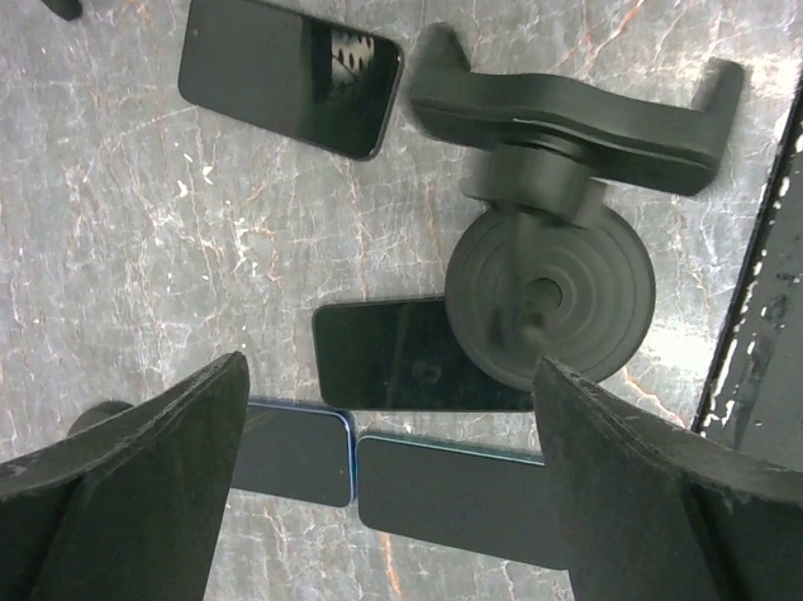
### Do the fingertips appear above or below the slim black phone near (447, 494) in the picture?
above

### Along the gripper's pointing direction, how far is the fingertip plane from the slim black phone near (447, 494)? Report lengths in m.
0.047m

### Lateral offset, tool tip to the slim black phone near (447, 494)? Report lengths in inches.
1.3in right

